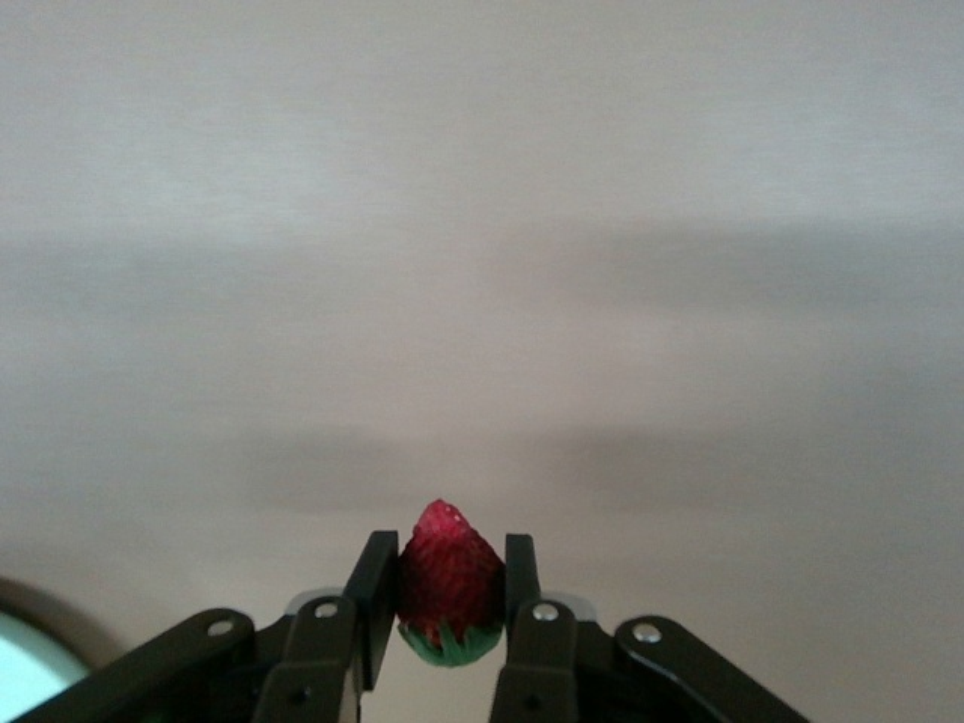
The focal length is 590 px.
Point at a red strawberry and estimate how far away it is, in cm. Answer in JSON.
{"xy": [451, 582], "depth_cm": 14.0}
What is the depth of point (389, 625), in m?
0.149
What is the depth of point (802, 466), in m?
0.246
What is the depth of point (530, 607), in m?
0.119
